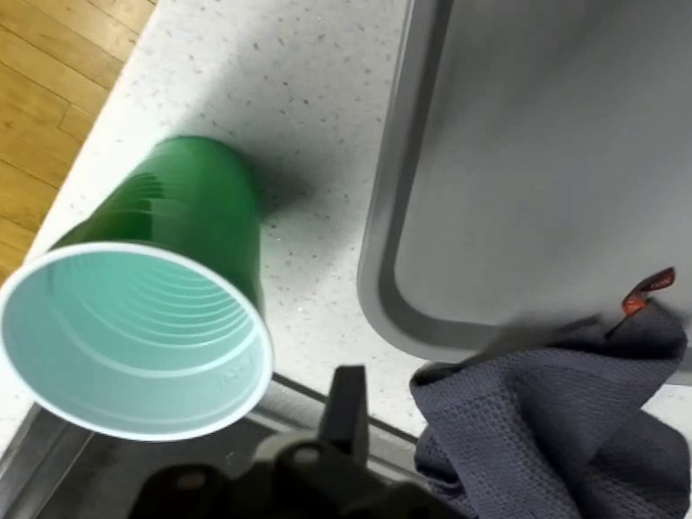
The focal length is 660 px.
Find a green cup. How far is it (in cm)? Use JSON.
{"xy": [133, 333], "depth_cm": 26.8}
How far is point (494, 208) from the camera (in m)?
0.336
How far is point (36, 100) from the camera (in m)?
1.120
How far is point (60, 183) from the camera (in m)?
1.211
